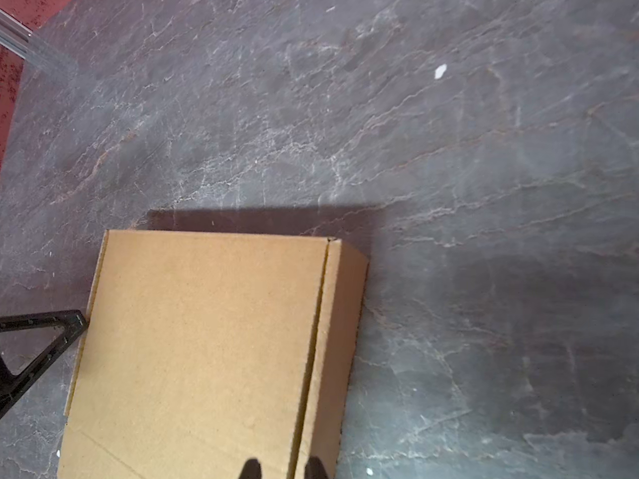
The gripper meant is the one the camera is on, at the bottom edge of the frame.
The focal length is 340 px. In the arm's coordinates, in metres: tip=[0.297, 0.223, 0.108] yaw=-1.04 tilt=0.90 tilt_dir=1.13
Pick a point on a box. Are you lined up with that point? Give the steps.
Box: pixel (210, 378)
Going straight down, the gripper lands at: (384, 429)
Error right in the picture ≈ -0.076 m
Error up in the picture ≈ 0.024 m
Picture right, in the arm's axes = (cos(yaw), sin(yaw)) = (cos(-1.04), sin(-1.04)) = (0.506, -0.862)
Picture up, in the arm's axes = (-sin(yaw), cos(yaw)) = (0.862, 0.506)
Move = error right × picture right + error up × picture up = -0.076 × (0.506, -0.862) + 0.024 × (0.862, 0.506) = (-0.018, 0.078) m
Goal = tip + move = (0.297, 0.223) + (-0.018, 0.078) = (0.279, 0.301) m
Distance to move = √((-0.018)² + 0.078²) = 0.080 m
Lined up (within 0.02 m)? 0.080 ≥ 0.02, so no
